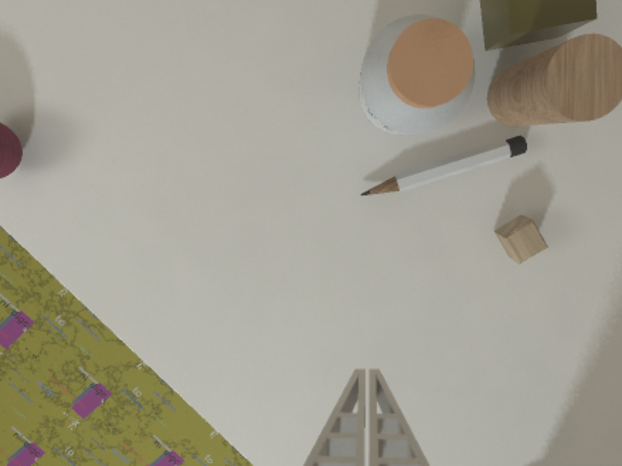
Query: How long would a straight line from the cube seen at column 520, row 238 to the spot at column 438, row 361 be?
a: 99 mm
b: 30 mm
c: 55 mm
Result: a: 99 mm
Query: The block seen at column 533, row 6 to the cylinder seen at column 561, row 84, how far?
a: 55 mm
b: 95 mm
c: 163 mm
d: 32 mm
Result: a: 55 mm
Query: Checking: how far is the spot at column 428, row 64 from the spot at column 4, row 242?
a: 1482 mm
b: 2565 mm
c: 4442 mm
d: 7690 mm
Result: a: 1482 mm
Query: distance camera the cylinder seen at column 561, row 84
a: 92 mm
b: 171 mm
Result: b: 171 mm
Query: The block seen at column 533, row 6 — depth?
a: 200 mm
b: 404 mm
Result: a: 200 mm
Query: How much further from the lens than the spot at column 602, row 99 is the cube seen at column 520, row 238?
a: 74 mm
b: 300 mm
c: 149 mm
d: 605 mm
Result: a: 74 mm
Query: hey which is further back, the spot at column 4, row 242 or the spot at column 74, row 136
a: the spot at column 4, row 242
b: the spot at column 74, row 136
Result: a: the spot at column 4, row 242
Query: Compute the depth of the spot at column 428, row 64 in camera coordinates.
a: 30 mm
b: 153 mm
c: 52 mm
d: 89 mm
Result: b: 153 mm
